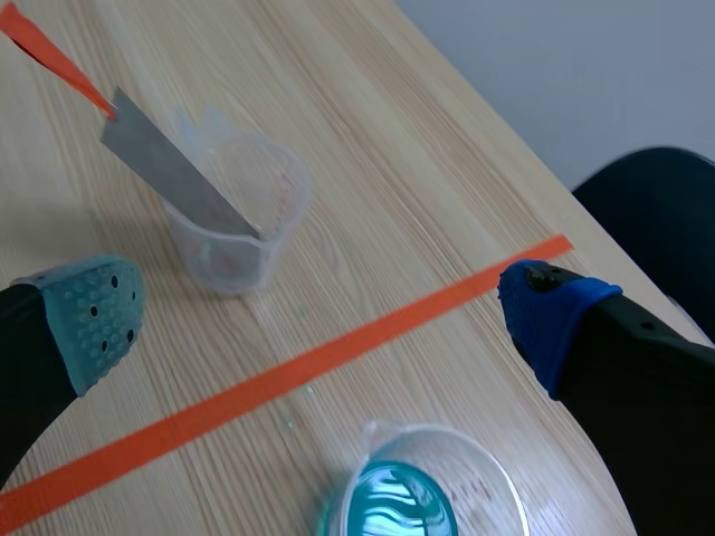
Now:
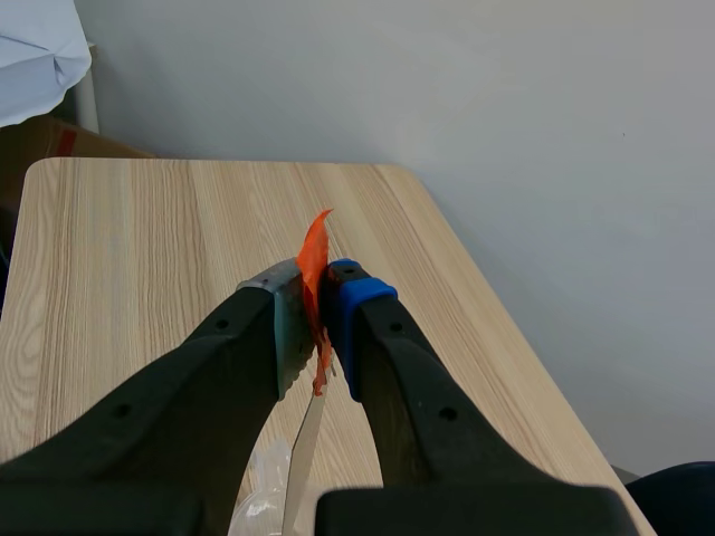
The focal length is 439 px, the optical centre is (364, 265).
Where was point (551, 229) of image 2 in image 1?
out of view
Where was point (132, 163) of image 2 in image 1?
out of view
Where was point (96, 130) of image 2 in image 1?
out of view
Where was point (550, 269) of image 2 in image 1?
[484, 43]
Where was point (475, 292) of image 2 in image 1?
[407, 35]
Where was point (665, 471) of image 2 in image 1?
[599, 174]
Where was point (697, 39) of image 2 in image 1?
out of view
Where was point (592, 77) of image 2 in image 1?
out of view
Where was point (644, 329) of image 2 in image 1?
[577, 102]
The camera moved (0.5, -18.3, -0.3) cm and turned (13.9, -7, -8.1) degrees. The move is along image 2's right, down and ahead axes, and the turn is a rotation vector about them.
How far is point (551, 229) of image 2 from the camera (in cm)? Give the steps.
Match in image 1: out of view, so can't triangulate
Depth: about 80.2 cm
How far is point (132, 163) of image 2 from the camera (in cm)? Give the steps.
Match in image 1: out of view, so can't triangulate
Depth: about 61.7 cm
